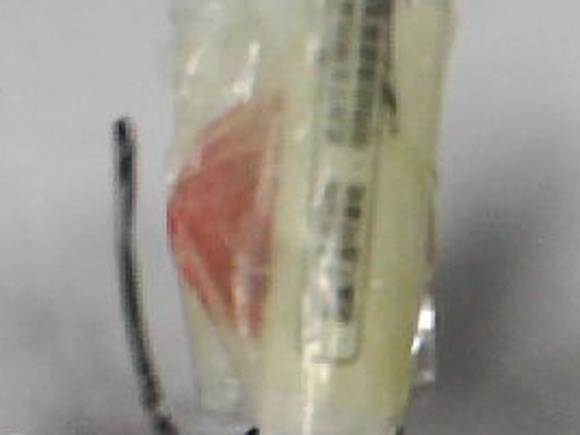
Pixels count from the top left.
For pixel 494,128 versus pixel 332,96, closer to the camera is pixel 332,96.
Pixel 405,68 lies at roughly 10.1cm from the camera.
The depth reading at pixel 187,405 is 17.7cm.
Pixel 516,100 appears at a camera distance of 24.0cm.
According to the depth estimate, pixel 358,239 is 10.2cm from the camera.
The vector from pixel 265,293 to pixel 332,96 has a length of 2.1cm.
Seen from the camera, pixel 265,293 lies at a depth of 10.6cm.
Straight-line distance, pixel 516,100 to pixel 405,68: 14.5cm.
